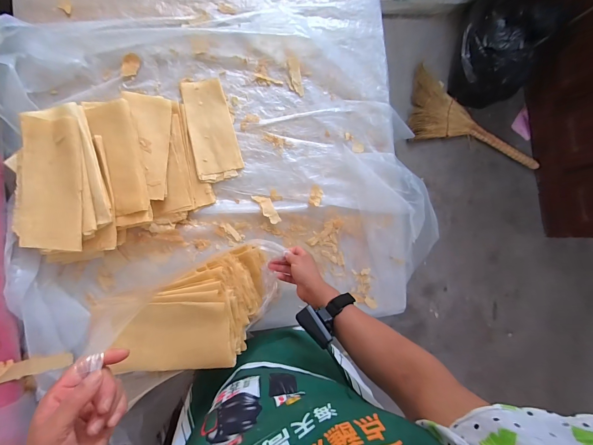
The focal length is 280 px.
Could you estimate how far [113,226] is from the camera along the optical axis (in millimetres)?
659

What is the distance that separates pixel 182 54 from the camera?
2.532 ft

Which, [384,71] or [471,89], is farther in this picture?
[471,89]

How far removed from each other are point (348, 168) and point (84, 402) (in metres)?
0.712

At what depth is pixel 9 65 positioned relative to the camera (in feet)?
1.948

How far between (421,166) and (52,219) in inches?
54.76

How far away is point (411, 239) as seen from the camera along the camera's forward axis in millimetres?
824

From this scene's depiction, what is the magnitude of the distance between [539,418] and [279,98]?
819 mm

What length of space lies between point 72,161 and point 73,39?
1.078 ft

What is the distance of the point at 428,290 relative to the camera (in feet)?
4.551

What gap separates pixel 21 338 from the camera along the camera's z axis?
60.6cm

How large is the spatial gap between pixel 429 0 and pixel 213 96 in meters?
1.316

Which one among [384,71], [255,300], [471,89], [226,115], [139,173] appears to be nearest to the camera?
[255,300]

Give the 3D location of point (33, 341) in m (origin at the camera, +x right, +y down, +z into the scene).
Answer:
(-0.571, 0.258, 0.616)

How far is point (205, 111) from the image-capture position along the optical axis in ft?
2.518

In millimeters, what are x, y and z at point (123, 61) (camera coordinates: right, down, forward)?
(-452, -421, 743)

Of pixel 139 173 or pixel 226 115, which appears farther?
pixel 226 115

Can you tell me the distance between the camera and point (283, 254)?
0.626 metres

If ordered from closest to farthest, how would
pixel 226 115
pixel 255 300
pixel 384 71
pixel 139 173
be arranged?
pixel 255 300
pixel 139 173
pixel 226 115
pixel 384 71

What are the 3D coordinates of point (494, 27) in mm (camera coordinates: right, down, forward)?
(941, -930, 1353)

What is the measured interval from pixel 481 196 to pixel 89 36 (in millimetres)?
1645

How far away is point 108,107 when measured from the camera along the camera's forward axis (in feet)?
2.166

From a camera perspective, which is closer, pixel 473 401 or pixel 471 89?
pixel 473 401
